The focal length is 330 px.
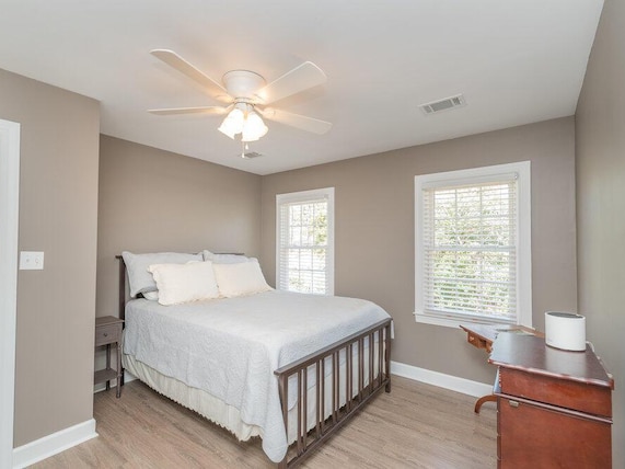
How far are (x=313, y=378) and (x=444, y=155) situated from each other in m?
2.51

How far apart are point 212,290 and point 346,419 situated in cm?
171

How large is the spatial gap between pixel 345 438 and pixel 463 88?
2.64 metres

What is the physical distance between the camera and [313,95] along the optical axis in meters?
2.36

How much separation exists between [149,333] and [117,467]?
3.31 feet

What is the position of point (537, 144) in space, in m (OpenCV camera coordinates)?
(1.97, -0.79, 2.92)

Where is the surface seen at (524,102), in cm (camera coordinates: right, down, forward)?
(161, -100, 253)

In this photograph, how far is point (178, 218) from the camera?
12.8 ft

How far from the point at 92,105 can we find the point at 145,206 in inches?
52.6

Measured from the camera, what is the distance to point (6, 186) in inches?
79.2

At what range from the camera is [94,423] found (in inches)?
94.1

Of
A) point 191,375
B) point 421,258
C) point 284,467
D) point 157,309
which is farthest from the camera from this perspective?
point 421,258

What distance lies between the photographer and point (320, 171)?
4.35 metres

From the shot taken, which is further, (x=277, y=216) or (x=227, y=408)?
(x=277, y=216)

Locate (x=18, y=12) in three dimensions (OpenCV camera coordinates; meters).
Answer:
(-1.40, -1.06, 1.54)

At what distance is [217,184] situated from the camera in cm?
435

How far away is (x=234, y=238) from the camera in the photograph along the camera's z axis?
4573 mm

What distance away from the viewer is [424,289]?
348 centimetres

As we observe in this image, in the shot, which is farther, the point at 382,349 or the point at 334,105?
the point at 382,349

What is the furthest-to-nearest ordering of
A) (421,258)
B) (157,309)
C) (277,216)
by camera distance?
(277,216) > (421,258) > (157,309)

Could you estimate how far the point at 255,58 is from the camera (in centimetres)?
190

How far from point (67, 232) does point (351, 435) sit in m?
2.53
